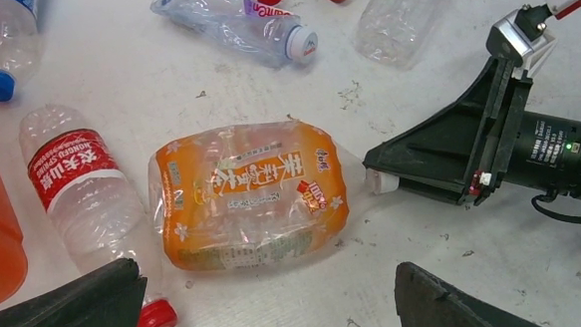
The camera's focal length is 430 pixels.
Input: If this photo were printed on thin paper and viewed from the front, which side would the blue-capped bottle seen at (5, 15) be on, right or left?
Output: left
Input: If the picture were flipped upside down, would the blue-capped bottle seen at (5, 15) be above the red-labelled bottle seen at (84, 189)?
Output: no
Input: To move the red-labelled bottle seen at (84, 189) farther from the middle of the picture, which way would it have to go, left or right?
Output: left
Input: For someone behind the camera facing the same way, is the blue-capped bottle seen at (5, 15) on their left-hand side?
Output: yes
